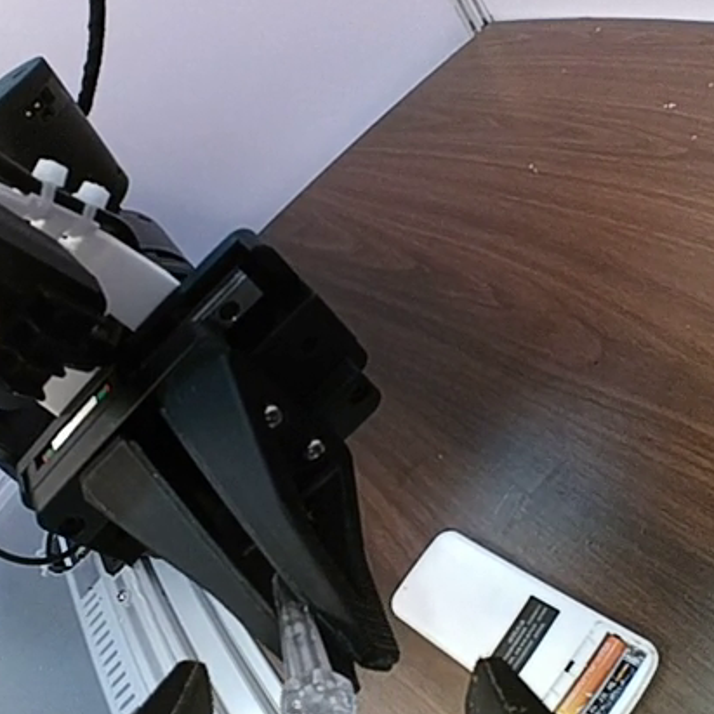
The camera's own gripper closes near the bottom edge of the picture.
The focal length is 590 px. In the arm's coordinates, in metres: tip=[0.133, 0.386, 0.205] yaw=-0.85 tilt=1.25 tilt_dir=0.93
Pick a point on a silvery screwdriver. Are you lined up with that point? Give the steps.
Silvery screwdriver: at (318, 700)
Where the gripper would land if lowered straight down: (339, 690)
Gap right in the image: about 0.001 m
Gap up in the image: about -0.003 m
Image right, in the arm's axes = (cos(yaw), sin(yaw)) = (cos(-0.85), sin(-0.85)) = (0.660, -0.751)
Image up, in the arm's axes = (-sin(yaw), cos(yaw)) = (0.751, 0.660)
Move = gap right * image right + gap up * image up = 0.001 * (0.660, -0.751) + (-0.003) * (0.751, 0.660) = (-0.002, -0.003) m
Target = tip + move = (0.133, 0.386) + (-0.002, -0.003) = (0.131, 0.383) m
Distance to move = sqrt((-0.002)^2 + (-0.003)^2) = 0.004 m
Lined up (within 0.02 m)? 0.004 < 0.02, so yes
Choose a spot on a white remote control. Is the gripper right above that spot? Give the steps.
White remote control: at (487, 610)
Where the gripper would land if lowered straight down: (339, 690)
Gap right in the image: about -0.026 m, after correcting for the viewing angle (in raw pixels, the point is right of the landing spot)
Gap up in the image: about 0.075 m
Image right, in the arm's axes = (cos(yaw), sin(yaw)) = (cos(-0.85), sin(-0.85)) = (0.660, -0.751)
Image up, in the arm's axes = (-sin(yaw), cos(yaw)) = (0.751, 0.660)
Move = gap right * image right + gap up * image up = -0.026 * (0.660, -0.751) + 0.075 * (0.751, 0.660) = (0.039, 0.069) m
Target = tip + move = (0.133, 0.386) + (0.039, 0.069) = (0.172, 0.455) m
Distance to move = sqrt(0.039^2 + 0.069^2) = 0.079 m
Lined up (within 0.02 m)? 0.079 >= 0.02, so no
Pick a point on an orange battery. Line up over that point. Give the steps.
Orange battery: at (593, 676)
Where the gripper would land if lowered straight down: (339, 690)
Gap right in the image: about 0.016 m
Gap up in the image: about 0.031 m
Image right, in the arm's axes = (cos(yaw), sin(yaw)) = (cos(-0.85), sin(-0.85)) = (0.660, -0.751)
Image up, in the arm's axes = (-sin(yaw), cos(yaw)) = (0.751, 0.660)
Move = gap right * image right + gap up * image up = 0.016 * (0.660, -0.751) + 0.031 * (0.751, 0.660) = (0.034, 0.008) m
Target = tip + move = (0.133, 0.386) + (0.034, 0.008) = (0.167, 0.394) m
Distance to move = sqrt(0.034^2 + 0.008^2) = 0.035 m
Lined up before moving (within 0.02 m)? 0.035 >= 0.02, so no
